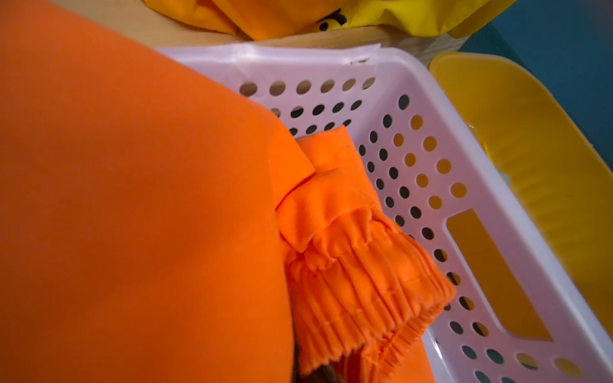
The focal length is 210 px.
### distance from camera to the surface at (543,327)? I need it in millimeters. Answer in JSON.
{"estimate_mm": 99}

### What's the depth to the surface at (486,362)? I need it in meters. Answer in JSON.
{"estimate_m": 0.124}

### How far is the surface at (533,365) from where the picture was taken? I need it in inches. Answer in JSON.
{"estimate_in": 4.3}

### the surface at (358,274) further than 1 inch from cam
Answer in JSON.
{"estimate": true}

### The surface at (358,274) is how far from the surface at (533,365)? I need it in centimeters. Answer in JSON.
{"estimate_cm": 12.3}

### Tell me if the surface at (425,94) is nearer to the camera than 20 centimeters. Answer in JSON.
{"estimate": true}

